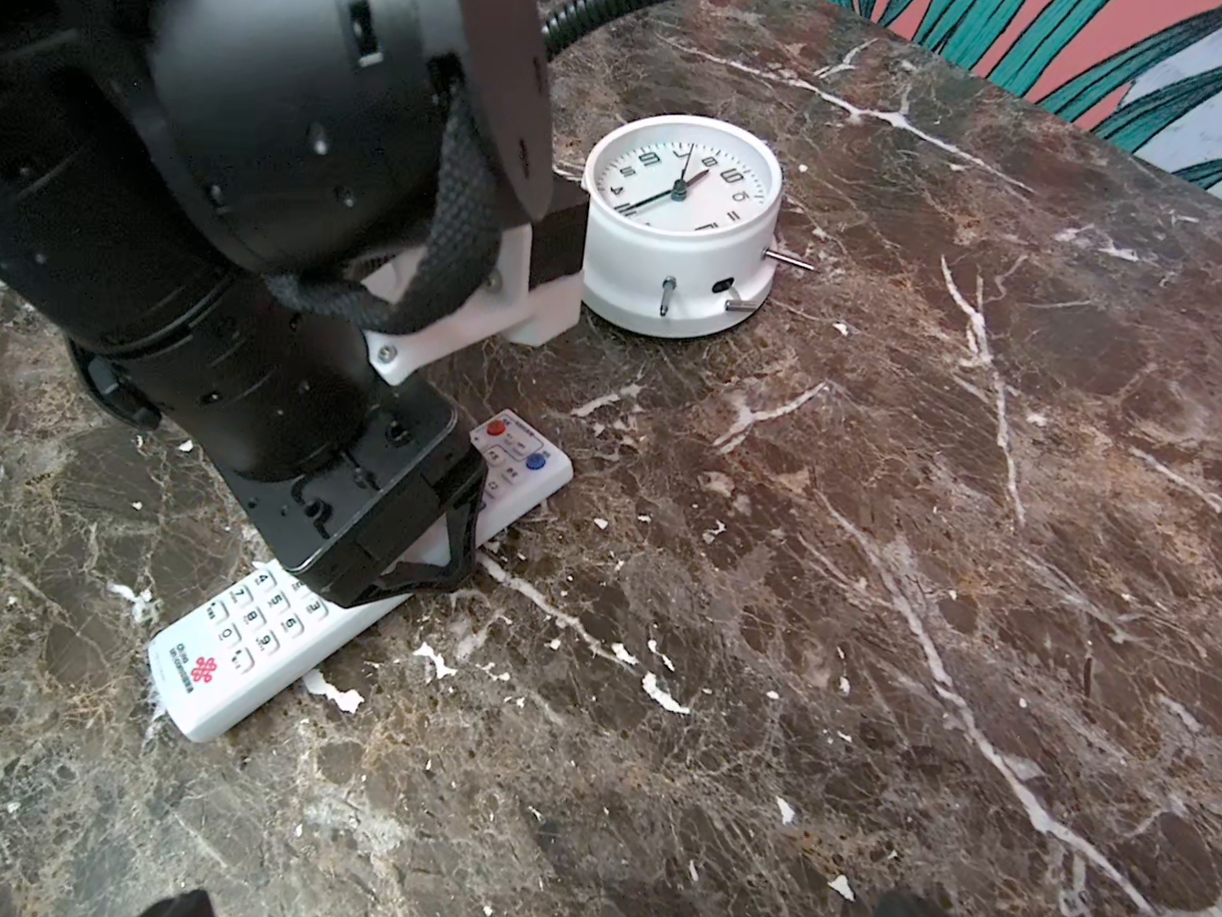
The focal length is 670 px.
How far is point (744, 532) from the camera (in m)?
0.302
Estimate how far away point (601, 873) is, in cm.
23.8
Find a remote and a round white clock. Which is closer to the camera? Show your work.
Remote: at (228, 657), depth: about 26.1 cm
Round white clock: at (680, 174), depth: about 36.1 cm
Compare the depths: 26.1 < 36.1
Answer: remote
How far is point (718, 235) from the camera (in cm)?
31.8
